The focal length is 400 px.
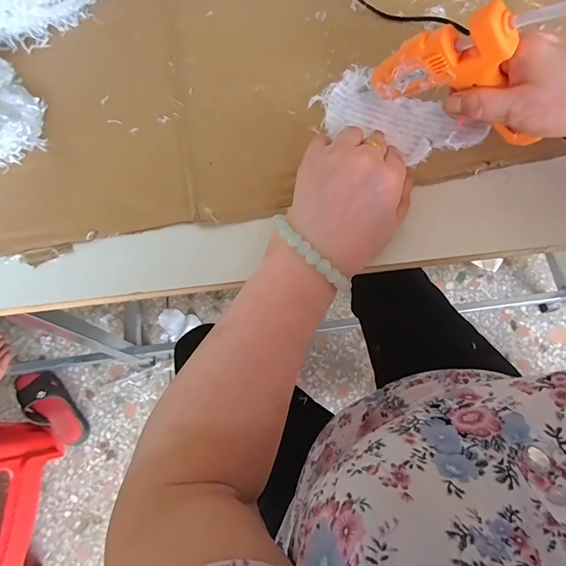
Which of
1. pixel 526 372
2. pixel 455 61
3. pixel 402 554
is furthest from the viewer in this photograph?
pixel 526 372

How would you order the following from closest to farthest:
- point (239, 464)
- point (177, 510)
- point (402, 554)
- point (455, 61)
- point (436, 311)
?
1. point (402, 554)
2. point (177, 510)
3. point (239, 464)
4. point (455, 61)
5. point (436, 311)

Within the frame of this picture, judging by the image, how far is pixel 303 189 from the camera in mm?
286

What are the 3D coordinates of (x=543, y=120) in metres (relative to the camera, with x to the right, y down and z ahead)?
(0.180, -0.113, 0.265)

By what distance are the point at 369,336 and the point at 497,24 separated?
1.304 ft

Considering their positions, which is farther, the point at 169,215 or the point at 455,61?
the point at 169,215

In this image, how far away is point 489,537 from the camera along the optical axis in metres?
0.158

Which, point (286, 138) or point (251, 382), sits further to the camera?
point (286, 138)

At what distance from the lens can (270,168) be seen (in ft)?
1.136

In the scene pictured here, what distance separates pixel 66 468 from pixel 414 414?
3.636 ft

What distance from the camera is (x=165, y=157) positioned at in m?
0.354

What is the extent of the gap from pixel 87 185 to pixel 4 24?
0.187m

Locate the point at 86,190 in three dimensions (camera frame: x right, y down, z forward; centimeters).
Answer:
(-16.6, -7.9, 34.9)

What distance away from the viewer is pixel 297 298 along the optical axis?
0.870 ft

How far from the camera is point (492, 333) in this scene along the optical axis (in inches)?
42.85

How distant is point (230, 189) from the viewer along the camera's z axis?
1.118 feet

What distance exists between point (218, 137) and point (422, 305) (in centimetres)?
33.8

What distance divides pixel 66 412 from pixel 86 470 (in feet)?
0.508

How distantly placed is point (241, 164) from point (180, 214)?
0.067 meters

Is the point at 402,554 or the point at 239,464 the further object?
the point at 239,464

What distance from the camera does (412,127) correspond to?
351mm

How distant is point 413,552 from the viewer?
0.506ft

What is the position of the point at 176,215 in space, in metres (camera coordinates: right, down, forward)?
(-0.088, -0.057, 0.338)
